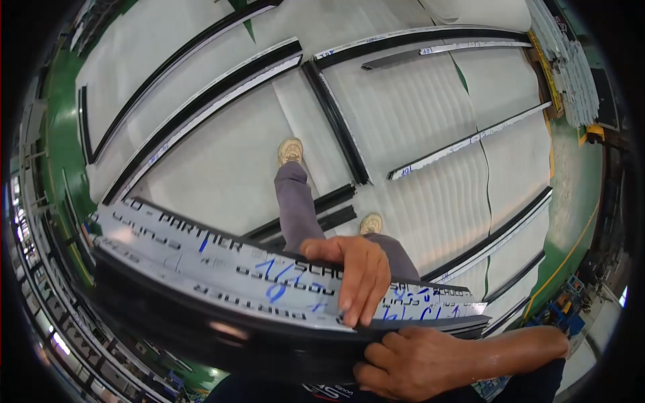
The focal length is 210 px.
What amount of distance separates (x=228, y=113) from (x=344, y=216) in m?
0.84

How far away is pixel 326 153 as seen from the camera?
101.5cm

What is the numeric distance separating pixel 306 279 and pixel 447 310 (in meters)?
0.27

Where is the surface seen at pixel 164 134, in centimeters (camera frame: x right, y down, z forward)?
(-95.6, -43.4, 93.1)

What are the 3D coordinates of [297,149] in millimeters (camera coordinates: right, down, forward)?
(-110, -259, 932)

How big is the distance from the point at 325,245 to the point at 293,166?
2.373 feet

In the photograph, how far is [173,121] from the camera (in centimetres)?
89.2

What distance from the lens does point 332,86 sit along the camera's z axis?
918 millimetres

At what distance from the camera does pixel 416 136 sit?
3.277ft

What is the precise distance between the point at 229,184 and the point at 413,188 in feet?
3.34

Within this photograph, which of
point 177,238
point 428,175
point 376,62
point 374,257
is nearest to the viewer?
point 177,238

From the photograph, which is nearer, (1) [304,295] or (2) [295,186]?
(1) [304,295]

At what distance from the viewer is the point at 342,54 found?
836mm

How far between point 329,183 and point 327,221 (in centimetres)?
20.8

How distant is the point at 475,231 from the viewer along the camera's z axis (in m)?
1.18

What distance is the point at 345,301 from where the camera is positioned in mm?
195

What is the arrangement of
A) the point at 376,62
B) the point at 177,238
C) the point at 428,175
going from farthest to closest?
the point at 428,175 > the point at 376,62 > the point at 177,238

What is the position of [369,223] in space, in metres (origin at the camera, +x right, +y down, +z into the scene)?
(0.262, 0.097, 1.107)

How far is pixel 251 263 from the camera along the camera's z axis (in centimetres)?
22.7

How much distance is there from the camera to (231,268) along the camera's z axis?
20.2cm

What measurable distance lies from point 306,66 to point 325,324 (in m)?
1.07

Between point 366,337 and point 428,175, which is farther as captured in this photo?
point 428,175
